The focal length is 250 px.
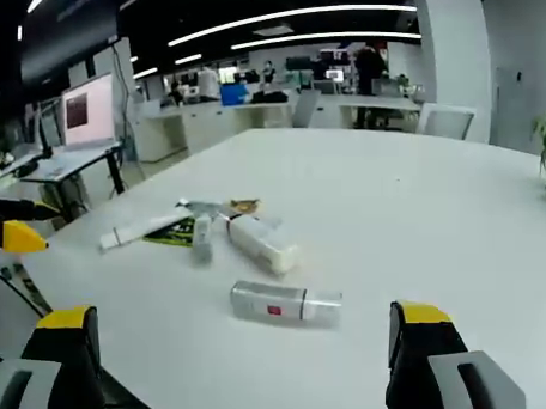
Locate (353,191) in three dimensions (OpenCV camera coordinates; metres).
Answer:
(0.176, -0.026, 0.531)

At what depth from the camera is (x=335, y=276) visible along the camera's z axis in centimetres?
31.8

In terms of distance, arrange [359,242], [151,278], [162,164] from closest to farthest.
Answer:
1. [151,278]
2. [359,242]
3. [162,164]

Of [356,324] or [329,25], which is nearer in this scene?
[356,324]

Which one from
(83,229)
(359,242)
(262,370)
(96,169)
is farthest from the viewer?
(96,169)

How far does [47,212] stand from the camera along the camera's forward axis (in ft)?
0.827

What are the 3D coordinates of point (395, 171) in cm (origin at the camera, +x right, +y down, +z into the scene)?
(33.0, -8.4, 61.9)

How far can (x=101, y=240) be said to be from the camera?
399 millimetres

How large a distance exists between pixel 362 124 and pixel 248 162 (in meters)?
2.970

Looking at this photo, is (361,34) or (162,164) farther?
(361,34)

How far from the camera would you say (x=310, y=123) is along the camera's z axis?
7.451ft

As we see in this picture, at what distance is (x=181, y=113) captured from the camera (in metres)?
2.989

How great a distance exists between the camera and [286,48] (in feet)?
15.703

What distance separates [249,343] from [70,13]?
94.5 cm

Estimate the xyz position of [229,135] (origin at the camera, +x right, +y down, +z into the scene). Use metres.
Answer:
(-0.486, -0.781, 2.772)

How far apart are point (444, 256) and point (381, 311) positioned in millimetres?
153

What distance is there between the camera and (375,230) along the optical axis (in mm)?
400

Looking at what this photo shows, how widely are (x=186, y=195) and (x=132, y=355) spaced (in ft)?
1.426

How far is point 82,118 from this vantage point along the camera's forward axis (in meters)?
0.668

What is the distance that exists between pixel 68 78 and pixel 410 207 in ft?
18.998

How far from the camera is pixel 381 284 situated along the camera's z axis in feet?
0.966

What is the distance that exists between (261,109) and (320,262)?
9.371ft

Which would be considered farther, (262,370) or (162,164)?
(162,164)
